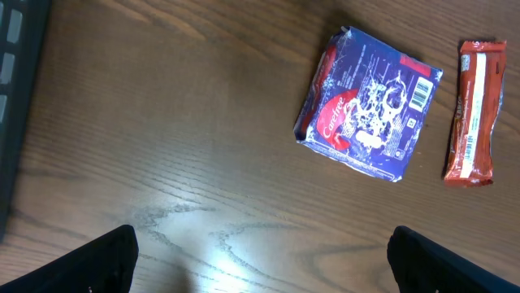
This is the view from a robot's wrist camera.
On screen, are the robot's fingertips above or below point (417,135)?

The robot's fingertips appear below point (417,135) in the image.

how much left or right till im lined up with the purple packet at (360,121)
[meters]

Roughly 0.097 m to the right for the purple packet at (360,121).

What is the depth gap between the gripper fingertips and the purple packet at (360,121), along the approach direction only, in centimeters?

17.5 cm in the pointing direction.

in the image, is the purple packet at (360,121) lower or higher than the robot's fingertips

In the image, the purple packet at (360,121) appears higher than the robot's fingertips.

